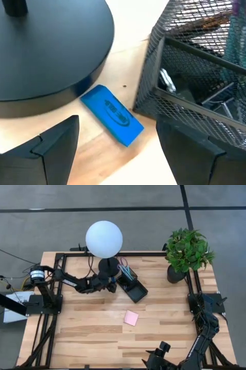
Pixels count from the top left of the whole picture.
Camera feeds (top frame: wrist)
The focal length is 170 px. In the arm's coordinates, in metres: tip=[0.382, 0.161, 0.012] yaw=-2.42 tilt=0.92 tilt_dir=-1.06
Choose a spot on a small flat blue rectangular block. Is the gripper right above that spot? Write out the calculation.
Small flat blue rectangular block: pixel (112, 113)
Going straight down, the gripper lands at: (116, 126)
Gap right in the image ≈ -0.003 m
Gap up in the image ≈ 0.009 m
Image right, in the arm's axes = (cos(yaw), sin(yaw)) = (cos(-2.42), sin(-2.42)) = (-0.751, -0.661)
Image up, in the arm's axes = (-sin(yaw), cos(yaw)) = (0.661, -0.751)
Move = gap right · image right + gap up · image up = -0.003 · (-0.751, -0.661) + 0.009 · (0.661, -0.751) = (0.008, -0.005) m
Goal = tip + move = (0.382, 0.161) + (0.008, -0.005) = (0.390, 0.156) m
Length of the move = √(0.008² + (-0.005)²) = 0.009 m
Lined up (within 0.02 m)? 0.009 < 0.02, so yes
